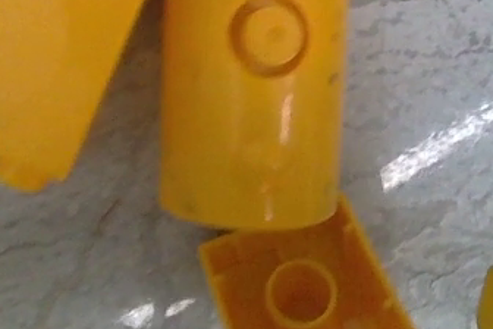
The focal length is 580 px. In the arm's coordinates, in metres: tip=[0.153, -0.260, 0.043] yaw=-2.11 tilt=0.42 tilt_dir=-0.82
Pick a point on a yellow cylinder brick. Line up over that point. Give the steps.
Yellow cylinder brick: at (253, 81)
Going straight down, the gripper lands at: (218, 252)
Gap right in the picture: about 0.003 m
Gap up in the picture: about 0.036 m
Picture right, in the arm's axes = (cos(yaw), sin(yaw)) = (cos(-2.11), sin(-2.11)) = (-0.513, -0.858)
Picture up, in the arm's axes = (-sin(yaw), cos(yaw)) = (0.858, -0.513)
Move = gap right * picture right + gap up * picture up = 0.003 * (-0.513, -0.858) + 0.036 * (0.858, -0.513) = (0.029, -0.021) m
New position = tip + move = (0.153, -0.260) + (0.029, -0.021) = (0.182, -0.281) m
Distance to move = sqrt(0.029^2 + (-0.021)^2) = 0.036 m
Lined up before the move (within 0.02 m)? 0.036 >= 0.02, so no
